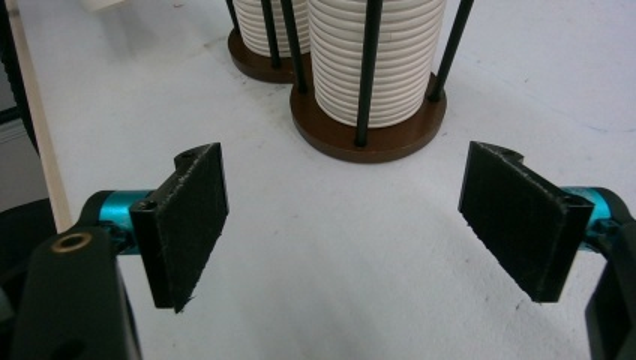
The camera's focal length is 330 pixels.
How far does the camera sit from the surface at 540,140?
Approximately 0.208 m
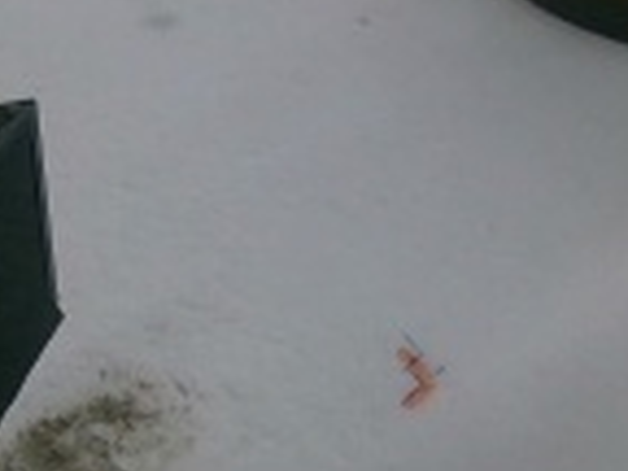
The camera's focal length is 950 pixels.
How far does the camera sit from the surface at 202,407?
Approximately 0.156 m
